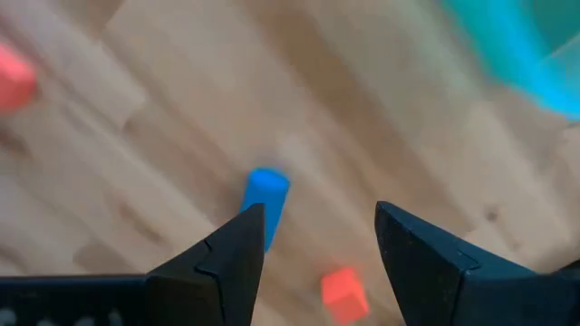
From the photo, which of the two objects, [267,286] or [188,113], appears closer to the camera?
[188,113]

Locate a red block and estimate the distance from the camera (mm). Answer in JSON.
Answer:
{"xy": [343, 292], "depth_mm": 244}

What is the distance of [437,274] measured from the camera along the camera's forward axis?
0.07m

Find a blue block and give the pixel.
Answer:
(265, 201)

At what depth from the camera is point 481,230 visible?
25.9 cm

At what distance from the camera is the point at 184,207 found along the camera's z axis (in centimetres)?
24.9

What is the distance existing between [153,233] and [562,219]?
36.0 cm

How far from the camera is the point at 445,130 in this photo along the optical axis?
224 mm

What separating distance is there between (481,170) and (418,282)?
20.3 cm

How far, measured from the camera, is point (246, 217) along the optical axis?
0.09m

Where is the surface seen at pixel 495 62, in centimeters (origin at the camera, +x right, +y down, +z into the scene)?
(14.1, -7.2, 20.5)

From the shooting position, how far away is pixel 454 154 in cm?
23.1

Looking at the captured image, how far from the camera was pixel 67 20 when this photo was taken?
19.5 cm

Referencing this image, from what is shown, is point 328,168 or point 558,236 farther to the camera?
point 558,236

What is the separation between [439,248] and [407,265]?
0.01m

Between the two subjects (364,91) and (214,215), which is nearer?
(364,91)

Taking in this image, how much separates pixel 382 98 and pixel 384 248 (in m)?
0.14

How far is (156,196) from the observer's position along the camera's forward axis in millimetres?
245

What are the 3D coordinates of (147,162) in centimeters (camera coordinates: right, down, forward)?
(-11.9, -0.1, 23.3)
